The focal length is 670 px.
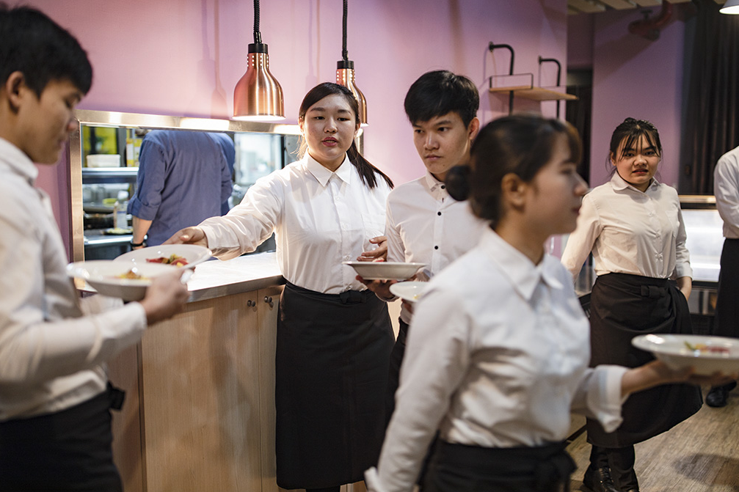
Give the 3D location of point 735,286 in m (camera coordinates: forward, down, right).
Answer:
(4.10, 0.25, 2.24)

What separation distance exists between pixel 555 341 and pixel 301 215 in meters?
1.37

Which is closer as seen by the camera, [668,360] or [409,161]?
[668,360]

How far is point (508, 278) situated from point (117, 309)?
2.36 ft

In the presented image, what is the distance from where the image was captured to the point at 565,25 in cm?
597

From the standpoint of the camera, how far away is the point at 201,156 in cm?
281

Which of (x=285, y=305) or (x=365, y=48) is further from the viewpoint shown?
(x=365, y=48)

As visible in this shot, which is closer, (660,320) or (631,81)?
(660,320)

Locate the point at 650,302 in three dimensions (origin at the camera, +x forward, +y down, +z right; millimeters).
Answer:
(2682, 225, 1121)

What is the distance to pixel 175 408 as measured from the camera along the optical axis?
219 centimetres

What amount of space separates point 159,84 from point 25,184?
1521 millimetres

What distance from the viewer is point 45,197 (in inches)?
50.1

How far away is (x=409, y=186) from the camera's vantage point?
7.15 feet

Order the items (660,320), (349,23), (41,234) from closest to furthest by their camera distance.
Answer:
(41,234)
(660,320)
(349,23)

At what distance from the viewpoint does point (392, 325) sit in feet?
9.58

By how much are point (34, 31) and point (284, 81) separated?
2.12 metres

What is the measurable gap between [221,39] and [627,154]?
176cm

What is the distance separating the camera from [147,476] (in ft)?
6.94

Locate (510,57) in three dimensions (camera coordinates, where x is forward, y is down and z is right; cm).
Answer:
(526, -147, 110)

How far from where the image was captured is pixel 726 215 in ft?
13.2

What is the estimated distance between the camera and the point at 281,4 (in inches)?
126

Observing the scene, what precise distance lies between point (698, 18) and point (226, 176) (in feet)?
20.7

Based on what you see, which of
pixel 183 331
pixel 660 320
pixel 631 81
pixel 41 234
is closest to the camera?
pixel 41 234
